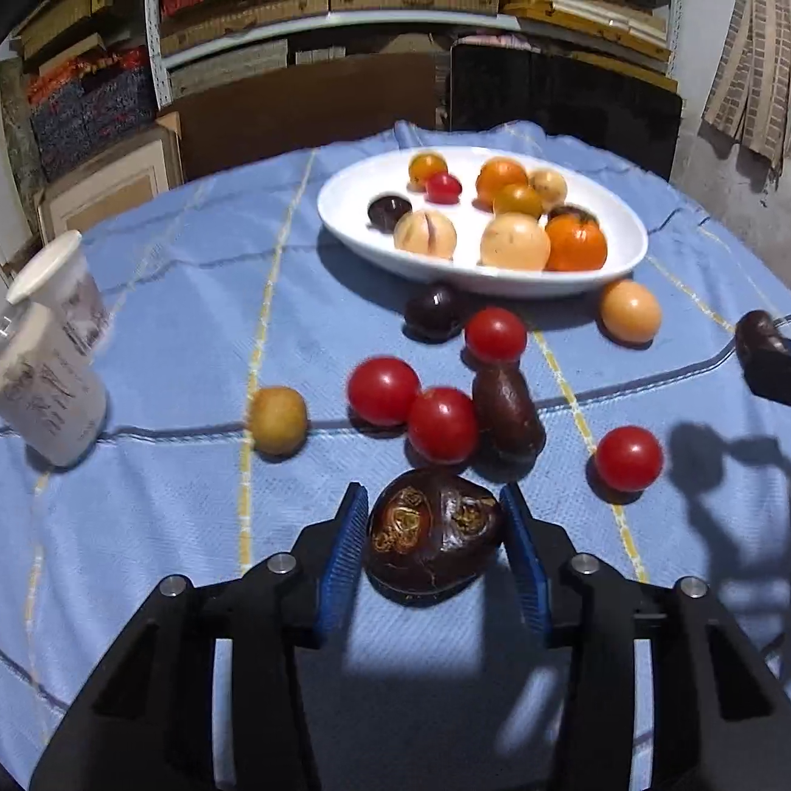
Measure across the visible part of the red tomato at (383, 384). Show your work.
Actual span ≈ 2.9 cm
Opposite edges: (367, 421), (396, 358)
Apparent span = √((396 − 367)² + (421 − 358)²) = 69 px
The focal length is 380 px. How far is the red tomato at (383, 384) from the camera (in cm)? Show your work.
Depth = focal length × actual span / apparent span = 380 × 2.9 / 69 = 16.0 cm
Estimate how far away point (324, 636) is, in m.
0.063
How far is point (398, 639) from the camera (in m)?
0.114
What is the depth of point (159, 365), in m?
0.187
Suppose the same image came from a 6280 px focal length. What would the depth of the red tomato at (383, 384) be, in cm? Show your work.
Depth = focal length × actual span / apparent span = 6280 × 2.9 / 69 = 263.9 cm
